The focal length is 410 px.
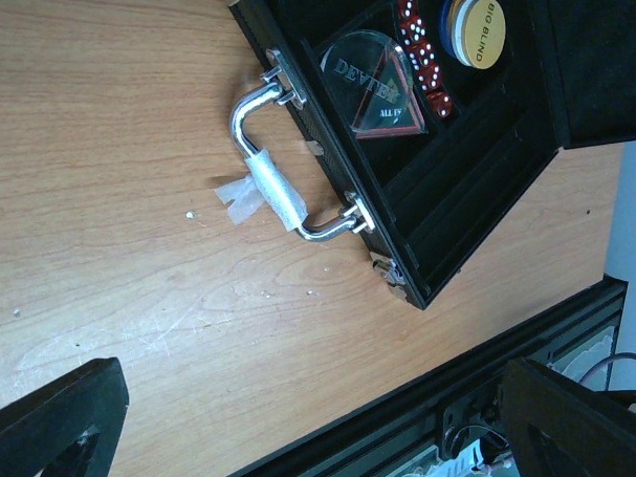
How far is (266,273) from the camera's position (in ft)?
0.875

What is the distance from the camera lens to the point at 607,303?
23.30 inches

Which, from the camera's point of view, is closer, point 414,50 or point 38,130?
point 38,130

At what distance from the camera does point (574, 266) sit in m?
0.518

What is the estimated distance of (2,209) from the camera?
181 mm

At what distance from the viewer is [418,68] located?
0.276 m

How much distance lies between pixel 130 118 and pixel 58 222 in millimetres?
62

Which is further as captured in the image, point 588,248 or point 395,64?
point 588,248

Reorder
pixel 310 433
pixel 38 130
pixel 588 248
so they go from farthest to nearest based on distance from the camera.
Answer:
1. pixel 588 248
2. pixel 310 433
3. pixel 38 130

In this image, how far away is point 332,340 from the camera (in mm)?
313

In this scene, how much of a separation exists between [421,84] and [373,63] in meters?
0.044

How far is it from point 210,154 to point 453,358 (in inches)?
12.38

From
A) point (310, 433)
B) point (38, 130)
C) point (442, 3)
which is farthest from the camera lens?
point (310, 433)

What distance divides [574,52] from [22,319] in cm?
41.3

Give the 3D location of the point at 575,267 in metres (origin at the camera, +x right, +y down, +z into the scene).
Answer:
(0.326, 0.037, 0.521)

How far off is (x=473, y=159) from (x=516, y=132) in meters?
0.064

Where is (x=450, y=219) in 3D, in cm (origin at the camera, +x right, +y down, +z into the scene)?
(10.6, -1.5, 33.1)

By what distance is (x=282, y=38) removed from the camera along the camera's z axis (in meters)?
0.203

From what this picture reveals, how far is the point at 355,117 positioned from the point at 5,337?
8.71 inches

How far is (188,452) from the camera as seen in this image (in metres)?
0.262

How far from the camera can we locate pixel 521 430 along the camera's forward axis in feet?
0.284

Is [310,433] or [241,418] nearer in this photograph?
[241,418]

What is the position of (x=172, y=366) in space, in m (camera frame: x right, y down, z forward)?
(-0.087, 0.076, 0.243)
